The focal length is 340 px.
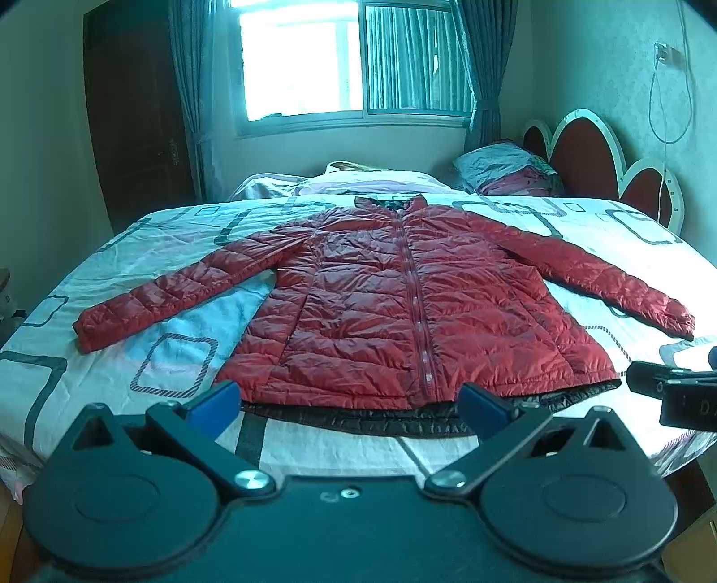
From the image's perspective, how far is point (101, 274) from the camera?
0.583 meters

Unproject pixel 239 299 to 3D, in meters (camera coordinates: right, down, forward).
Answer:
(-0.170, -0.006, 0.491)

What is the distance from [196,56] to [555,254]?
7.076 feet

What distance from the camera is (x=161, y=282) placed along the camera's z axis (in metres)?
0.524

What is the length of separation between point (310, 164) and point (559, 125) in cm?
158.0

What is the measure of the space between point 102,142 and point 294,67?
1.509 m

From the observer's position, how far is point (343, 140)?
6.447 feet

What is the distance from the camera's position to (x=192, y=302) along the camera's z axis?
0.479 metres

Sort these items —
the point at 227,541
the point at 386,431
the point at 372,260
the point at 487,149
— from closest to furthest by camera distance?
1. the point at 227,541
2. the point at 386,431
3. the point at 372,260
4. the point at 487,149

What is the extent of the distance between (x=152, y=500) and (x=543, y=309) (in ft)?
1.613

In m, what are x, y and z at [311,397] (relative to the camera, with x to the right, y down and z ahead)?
(-0.039, 0.092, 0.320)

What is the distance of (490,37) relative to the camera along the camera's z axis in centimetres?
150.4

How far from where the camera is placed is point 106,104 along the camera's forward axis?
5.242 feet

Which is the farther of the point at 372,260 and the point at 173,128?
the point at 173,128

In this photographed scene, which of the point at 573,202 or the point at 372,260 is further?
the point at 573,202

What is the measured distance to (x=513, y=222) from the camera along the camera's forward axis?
28.79 inches

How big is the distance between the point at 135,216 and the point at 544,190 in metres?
2.714

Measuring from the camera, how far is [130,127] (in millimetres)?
1720

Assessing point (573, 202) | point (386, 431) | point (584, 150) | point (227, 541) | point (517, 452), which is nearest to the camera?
point (227, 541)

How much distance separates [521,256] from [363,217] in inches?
13.33

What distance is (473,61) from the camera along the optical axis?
1596 millimetres

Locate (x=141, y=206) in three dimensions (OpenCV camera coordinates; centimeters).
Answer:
(-154.5, -71.9, 205.2)

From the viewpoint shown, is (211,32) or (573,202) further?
(211,32)
